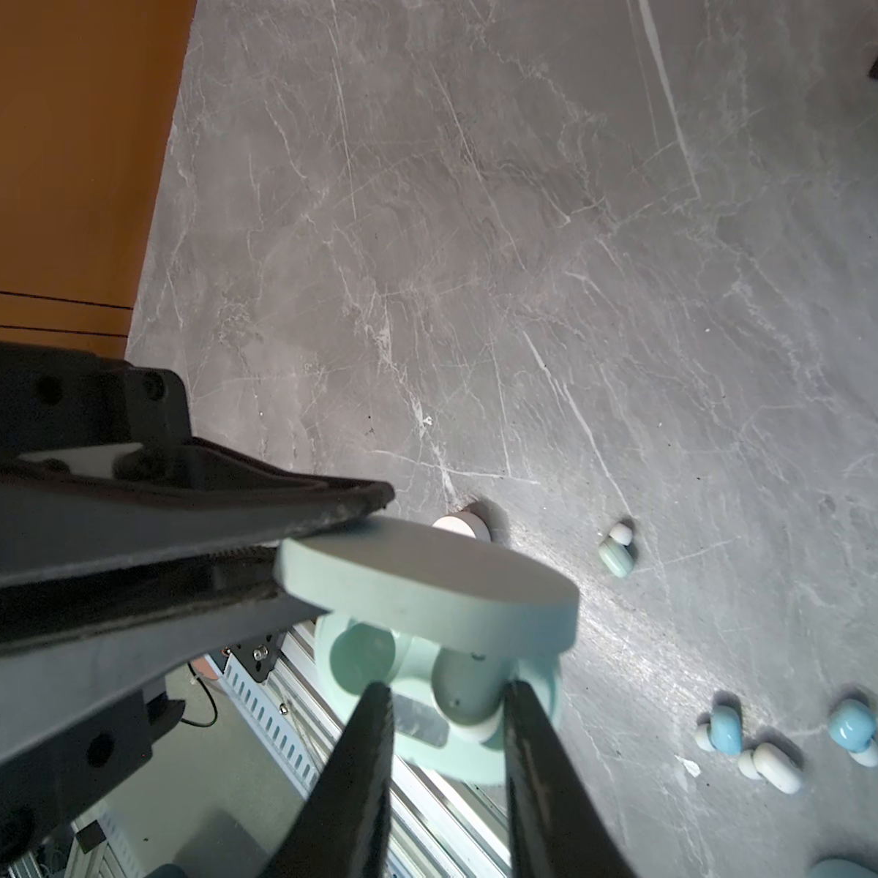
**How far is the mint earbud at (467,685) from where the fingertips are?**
Looks like 0.015 meters.

